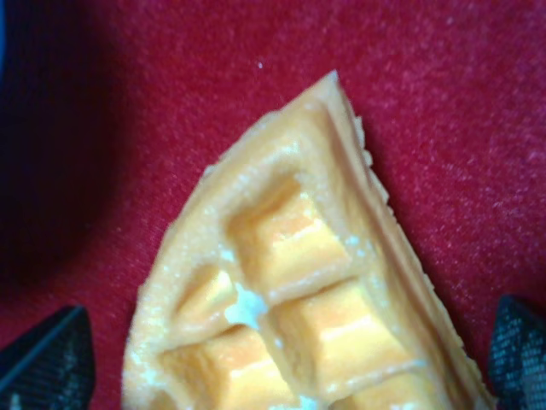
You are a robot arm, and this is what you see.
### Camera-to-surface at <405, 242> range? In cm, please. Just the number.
10.6

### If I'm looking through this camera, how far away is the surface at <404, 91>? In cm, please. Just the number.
11.7

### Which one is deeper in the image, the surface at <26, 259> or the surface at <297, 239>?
surface at <26, 259>

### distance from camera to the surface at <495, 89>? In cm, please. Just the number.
11.5

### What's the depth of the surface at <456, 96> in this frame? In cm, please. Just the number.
11.6

